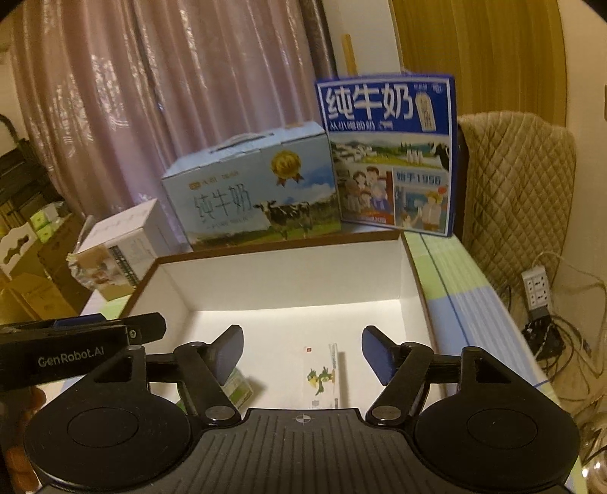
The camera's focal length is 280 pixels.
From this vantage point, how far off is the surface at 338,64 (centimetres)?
95.5 cm
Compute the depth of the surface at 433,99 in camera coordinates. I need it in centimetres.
32.7 cm
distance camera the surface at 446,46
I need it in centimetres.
37.4 cm
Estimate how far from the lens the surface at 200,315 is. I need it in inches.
17.1 in
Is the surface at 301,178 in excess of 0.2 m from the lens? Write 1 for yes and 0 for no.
1
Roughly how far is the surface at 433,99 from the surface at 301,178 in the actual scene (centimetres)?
24.2 cm
